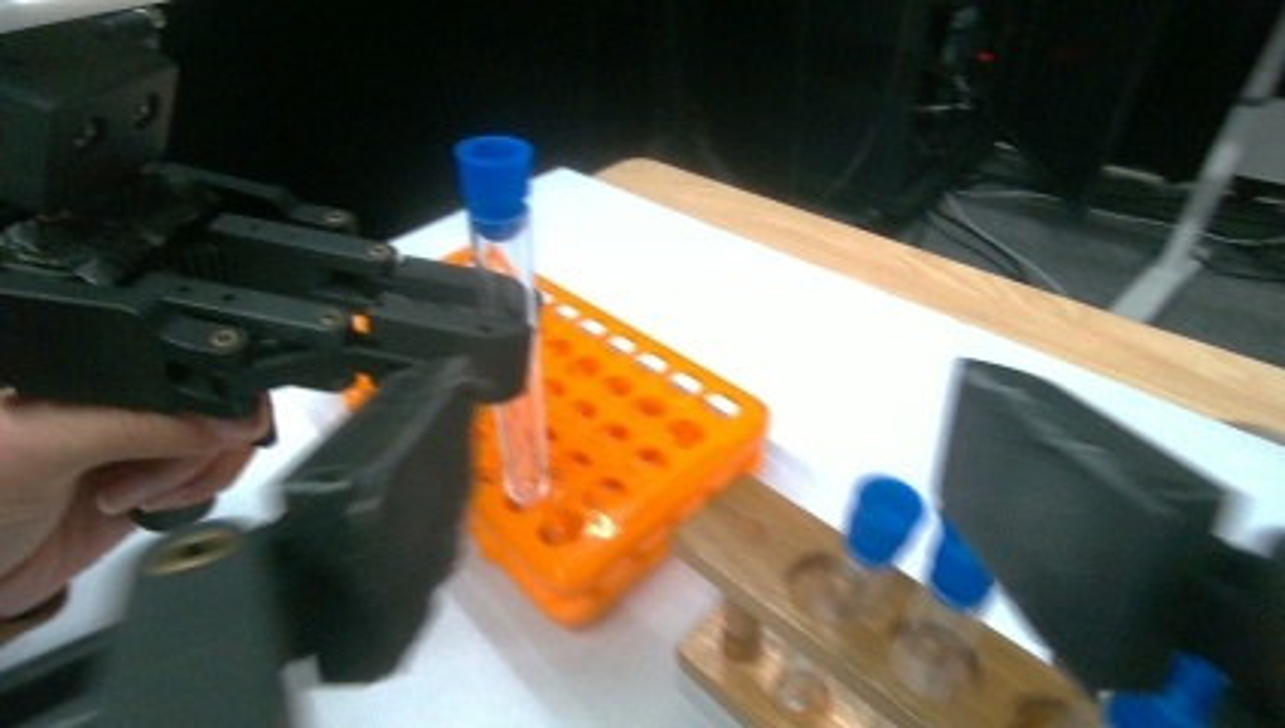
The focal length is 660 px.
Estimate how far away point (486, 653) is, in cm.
26.3
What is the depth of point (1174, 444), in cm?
31.6
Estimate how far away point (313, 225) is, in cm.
19.5
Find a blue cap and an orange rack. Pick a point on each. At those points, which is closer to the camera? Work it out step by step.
Blue cap: pixel (886, 514), depth ≈ 15.1 cm
Orange rack: pixel (659, 432), depth ≈ 28.4 cm
Depths: 15.1 < 28.4
Closer: blue cap
